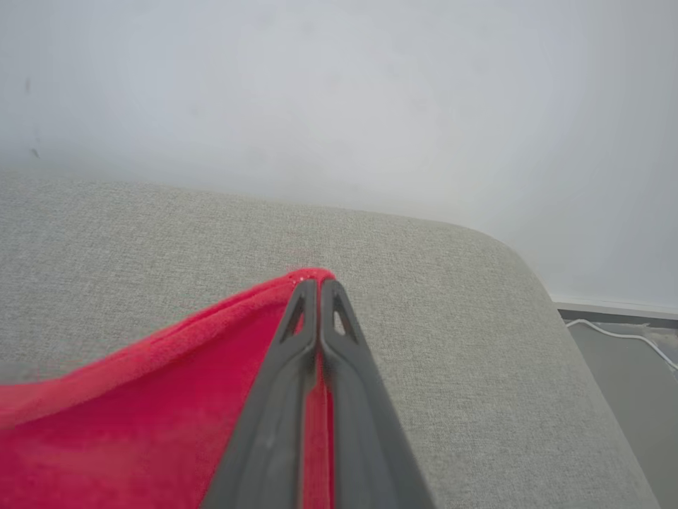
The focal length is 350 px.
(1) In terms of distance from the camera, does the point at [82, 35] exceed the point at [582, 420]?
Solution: Yes
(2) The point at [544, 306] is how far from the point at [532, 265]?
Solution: ~33.1 cm
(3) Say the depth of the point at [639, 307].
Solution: ~71.6 cm
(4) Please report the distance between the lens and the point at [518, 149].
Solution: ~42.8 cm
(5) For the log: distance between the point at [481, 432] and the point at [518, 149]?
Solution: ~35.4 cm
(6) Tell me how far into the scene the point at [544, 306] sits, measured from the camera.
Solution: ~30.3 cm
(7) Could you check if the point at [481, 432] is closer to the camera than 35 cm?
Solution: Yes
